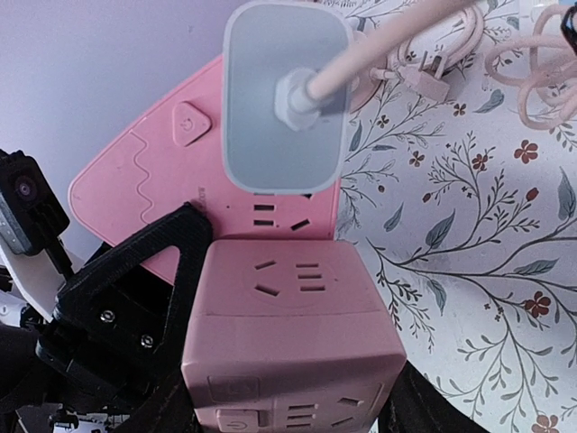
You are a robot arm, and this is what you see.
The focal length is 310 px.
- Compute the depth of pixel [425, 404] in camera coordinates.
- 6.0 centimetres
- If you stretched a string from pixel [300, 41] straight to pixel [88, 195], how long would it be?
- 10.4 centimetres
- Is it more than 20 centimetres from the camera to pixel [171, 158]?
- no
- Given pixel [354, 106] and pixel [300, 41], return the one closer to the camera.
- pixel [300, 41]
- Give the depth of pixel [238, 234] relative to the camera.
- 11.8 centimetres
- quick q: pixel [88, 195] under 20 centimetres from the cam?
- yes
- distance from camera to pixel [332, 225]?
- 12.0 centimetres
